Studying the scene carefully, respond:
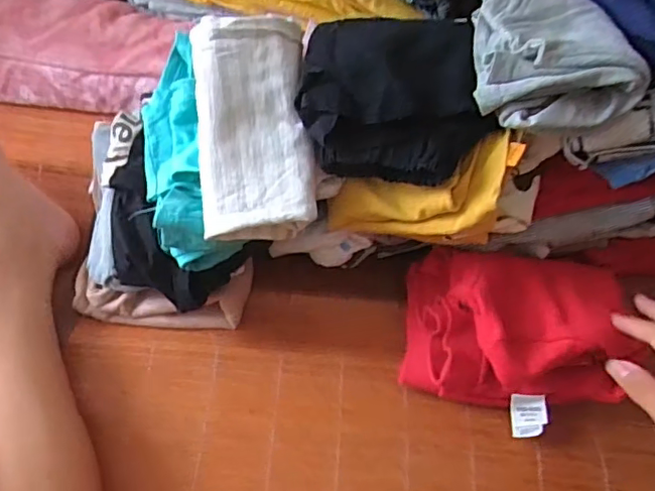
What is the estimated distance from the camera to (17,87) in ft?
2.360

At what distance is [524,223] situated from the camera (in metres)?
0.520

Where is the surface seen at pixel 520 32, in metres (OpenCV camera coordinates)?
(0.149, -0.163, 0.459)

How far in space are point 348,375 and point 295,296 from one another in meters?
0.101

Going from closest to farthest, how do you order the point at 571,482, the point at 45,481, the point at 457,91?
the point at 45,481, the point at 457,91, the point at 571,482

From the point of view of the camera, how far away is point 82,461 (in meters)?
0.431

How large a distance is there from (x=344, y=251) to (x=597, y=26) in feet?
0.906

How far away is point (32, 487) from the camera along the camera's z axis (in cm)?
38.5

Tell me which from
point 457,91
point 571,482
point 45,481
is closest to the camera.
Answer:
point 45,481

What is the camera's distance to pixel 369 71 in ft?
1.521

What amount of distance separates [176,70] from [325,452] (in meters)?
0.376

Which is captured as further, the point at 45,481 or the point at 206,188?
the point at 206,188

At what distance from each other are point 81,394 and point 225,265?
171 millimetres

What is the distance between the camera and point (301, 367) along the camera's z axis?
0.545 meters

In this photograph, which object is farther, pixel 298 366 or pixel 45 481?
pixel 298 366

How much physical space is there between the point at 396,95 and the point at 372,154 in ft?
0.156

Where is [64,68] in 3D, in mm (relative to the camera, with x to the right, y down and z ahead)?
(-326, -219, 722)

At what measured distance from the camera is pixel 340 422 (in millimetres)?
513

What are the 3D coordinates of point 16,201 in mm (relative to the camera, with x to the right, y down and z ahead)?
(-303, -43, 557)

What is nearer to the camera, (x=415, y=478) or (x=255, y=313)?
(x=415, y=478)

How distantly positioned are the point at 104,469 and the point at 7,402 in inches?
3.79

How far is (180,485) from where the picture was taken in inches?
18.34

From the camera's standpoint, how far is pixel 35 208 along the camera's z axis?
57.4cm
